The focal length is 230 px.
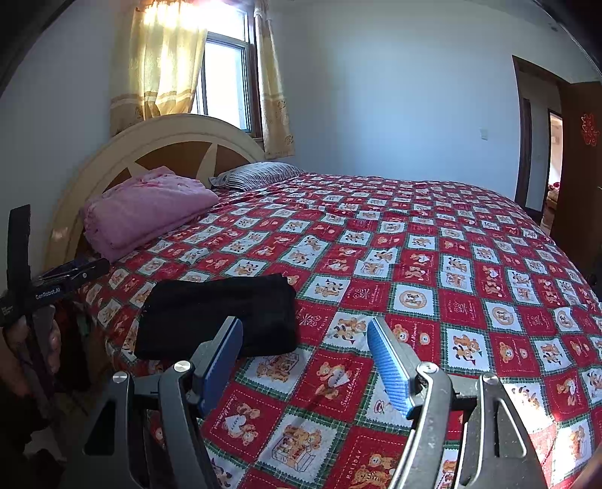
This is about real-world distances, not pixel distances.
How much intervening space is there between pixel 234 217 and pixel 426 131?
2036 mm

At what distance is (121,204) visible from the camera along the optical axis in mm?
630

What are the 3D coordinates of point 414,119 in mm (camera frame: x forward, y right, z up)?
(1766, 1080, 1356)

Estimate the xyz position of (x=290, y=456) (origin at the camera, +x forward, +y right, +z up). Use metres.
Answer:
(0.188, -0.014, -0.220)

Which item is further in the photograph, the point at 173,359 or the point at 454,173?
the point at 454,173

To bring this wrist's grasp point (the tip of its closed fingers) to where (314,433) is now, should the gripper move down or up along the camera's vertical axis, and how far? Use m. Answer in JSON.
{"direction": "down", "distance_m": 0.163}

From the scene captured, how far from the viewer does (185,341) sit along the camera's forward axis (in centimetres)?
31.0

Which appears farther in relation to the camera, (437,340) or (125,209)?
(125,209)

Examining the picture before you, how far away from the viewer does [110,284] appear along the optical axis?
49.5 centimetres

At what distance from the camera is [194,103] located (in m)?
1.183

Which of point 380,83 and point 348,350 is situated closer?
point 348,350

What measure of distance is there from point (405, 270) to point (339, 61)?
95.13 inches

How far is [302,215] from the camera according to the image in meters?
0.786

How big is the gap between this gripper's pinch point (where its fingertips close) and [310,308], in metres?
0.271

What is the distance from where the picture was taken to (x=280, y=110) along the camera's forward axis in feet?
5.615

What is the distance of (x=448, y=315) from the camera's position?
0.333 meters

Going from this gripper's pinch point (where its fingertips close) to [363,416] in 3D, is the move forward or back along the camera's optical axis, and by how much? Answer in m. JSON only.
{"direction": "forward", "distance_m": 0.087}

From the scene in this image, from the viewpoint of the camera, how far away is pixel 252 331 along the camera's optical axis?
0.323 m

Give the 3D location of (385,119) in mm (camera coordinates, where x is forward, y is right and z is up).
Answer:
(1896, 815, 1384)

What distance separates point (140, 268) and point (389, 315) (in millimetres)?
645

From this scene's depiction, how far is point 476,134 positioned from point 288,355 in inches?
97.58

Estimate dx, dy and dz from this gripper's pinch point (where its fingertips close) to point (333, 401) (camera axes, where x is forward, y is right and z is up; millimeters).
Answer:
(112, 35, -136)

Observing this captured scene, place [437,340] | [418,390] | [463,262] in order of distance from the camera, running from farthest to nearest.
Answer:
1. [463,262]
2. [437,340]
3. [418,390]

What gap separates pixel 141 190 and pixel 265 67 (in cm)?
164.2

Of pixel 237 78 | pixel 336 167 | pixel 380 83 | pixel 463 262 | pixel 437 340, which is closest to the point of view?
pixel 437 340

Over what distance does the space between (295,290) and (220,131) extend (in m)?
1.412

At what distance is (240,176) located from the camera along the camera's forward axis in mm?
1315
